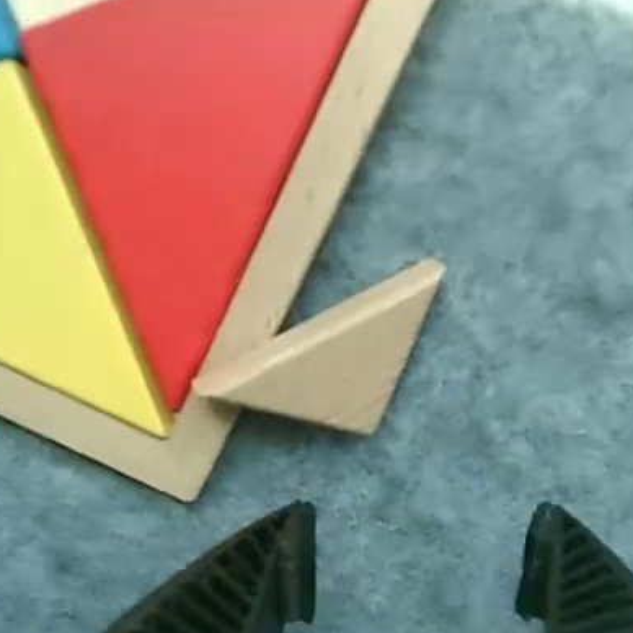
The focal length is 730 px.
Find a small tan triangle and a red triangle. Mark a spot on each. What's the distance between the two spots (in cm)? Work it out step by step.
Small tan triangle: at (330, 371), depth ≈ 13.0 cm
Red triangle: at (181, 97), depth ≈ 12.2 cm
Gap across the image ≈ 5.1 cm
Depth gap = 13.0 - 12.2 = 0.8 cm
Distance = √(gap across the image² + depth gap²) = √(5.1² + 0.8²) = 5.2 cm
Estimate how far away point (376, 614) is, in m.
0.15
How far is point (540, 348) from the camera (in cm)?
14.0
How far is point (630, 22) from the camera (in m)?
0.13
